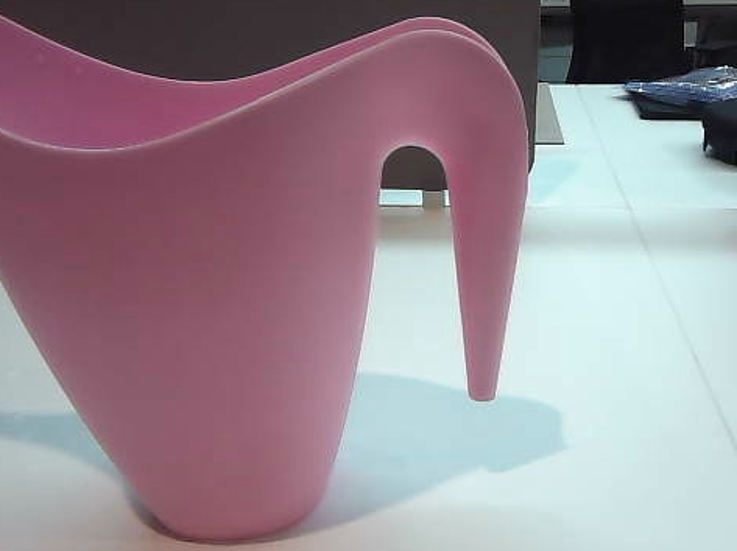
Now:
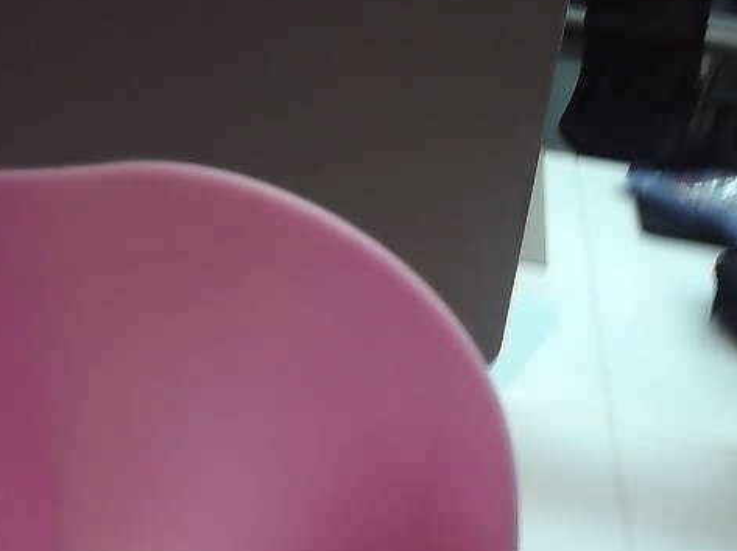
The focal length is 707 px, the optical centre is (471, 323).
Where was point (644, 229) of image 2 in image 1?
[642, 116]
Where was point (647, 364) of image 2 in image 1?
[654, 180]
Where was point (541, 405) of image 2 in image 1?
[573, 206]
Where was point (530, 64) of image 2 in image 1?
out of view
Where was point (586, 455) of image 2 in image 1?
[612, 223]
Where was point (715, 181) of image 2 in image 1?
[697, 73]
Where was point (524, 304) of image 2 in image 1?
[549, 162]
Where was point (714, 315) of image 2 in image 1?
[707, 149]
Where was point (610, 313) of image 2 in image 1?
[620, 159]
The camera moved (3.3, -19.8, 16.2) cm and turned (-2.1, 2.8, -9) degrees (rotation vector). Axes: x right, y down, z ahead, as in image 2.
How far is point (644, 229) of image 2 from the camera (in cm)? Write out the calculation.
Same point in image 1: (642, 116)
Lens distortion: small
With the camera's turn undone = (642, 116) rotated by (2.1, -2.8, 9) degrees = (640, 117)
Shift in y = 117 - 229 = -112 px
Pixels from centre = 117 - 323 = -206 px
Depth = (focal length * move down - pixels from centre * move ahead) / shift = (707 * (-19.8) - (-206) * 16.2) / (-112) = (-13998.6 - (-3337.2)) / (-112) = -10661.4 / (-112) = 95.2 cm
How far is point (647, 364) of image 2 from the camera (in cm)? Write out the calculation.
Same point in image 1: (654, 180)
Lens distortion: small
With the camera's turn undone = (654, 180) rotated by (2.1, -2.8, 9) degrees = (641, 182)
Shift in y = 182 - 364 = -182 px
Pixels from centre = 182 - 323 = -141 px
Depth = (focal length * move down - pixels from centre * move ahead) / shift = (707 * (-19.8) - (-141) * 16.2) / (-182) = (-13998.6 - (-2284.2)) / (-182) = -11714.4 / (-182) = 64.4 cm
